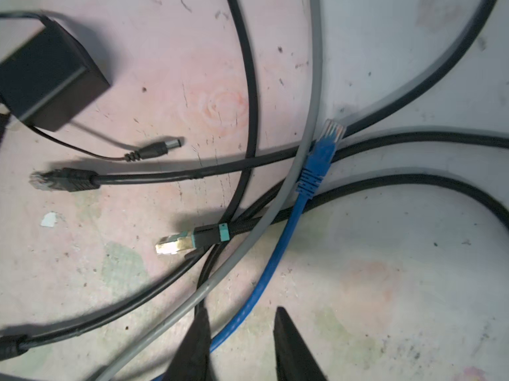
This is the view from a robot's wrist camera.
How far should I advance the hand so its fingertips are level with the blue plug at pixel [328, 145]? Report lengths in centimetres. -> 6.3 cm ahead.
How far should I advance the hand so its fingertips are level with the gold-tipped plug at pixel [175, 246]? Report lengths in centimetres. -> 4.7 cm ahead.
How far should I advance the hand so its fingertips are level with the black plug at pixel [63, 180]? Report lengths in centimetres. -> 6.8 cm ahead.
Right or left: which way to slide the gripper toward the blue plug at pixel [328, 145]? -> Pretty sure it's right.
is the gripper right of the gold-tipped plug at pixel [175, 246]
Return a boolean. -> True
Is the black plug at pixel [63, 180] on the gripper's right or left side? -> That's left.
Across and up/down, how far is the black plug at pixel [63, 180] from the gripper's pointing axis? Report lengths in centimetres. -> Go 10.9 cm to the left and 3.1 cm up.
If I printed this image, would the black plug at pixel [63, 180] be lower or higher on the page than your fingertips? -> The black plug at pixel [63, 180] is higher in the image.
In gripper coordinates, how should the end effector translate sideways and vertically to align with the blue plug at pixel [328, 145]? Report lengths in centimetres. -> Aligning the claw with the blue plug at pixel [328, 145] in the end effector's frame takes 5.3 cm to the right and 5.2 cm up.
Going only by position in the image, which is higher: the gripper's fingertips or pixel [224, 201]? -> Pixel [224, 201] is higher in the image.
